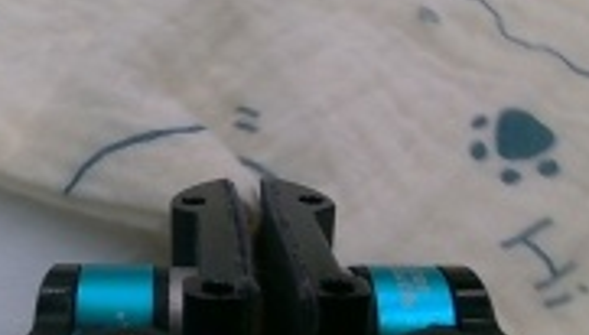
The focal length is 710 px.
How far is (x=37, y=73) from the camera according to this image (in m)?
0.121

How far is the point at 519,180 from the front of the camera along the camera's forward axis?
134 millimetres

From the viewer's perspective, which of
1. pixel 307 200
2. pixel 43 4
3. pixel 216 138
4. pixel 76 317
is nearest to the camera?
pixel 76 317

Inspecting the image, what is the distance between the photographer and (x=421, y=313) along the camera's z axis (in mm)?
79

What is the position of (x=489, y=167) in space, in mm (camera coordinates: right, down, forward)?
(34, 0, 135)

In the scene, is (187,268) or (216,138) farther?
(216,138)

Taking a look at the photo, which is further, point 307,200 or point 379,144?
point 379,144

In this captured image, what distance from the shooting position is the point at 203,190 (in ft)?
0.306

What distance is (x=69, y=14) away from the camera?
0.135 meters

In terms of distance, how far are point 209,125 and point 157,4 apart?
33 millimetres

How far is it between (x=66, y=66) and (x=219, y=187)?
0.046 m

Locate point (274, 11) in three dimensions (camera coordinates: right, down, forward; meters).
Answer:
(-0.005, -0.032, 0.148)

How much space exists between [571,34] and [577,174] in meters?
0.036

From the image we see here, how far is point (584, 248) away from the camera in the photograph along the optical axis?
0.127 meters

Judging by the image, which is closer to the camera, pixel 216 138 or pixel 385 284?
pixel 385 284

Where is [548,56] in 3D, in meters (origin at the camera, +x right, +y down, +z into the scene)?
(0.049, -0.022, 0.152)

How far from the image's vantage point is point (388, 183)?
0.388ft

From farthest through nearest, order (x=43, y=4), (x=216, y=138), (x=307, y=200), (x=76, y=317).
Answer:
1. (x=43, y=4)
2. (x=216, y=138)
3. (x=307, y=200)
4. (x=76, y=317)

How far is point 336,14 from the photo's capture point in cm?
15.1

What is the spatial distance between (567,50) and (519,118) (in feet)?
0.074

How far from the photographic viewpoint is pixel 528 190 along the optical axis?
0.133 meters

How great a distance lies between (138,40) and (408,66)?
0.176 ft

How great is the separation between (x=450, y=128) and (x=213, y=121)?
0.047 m
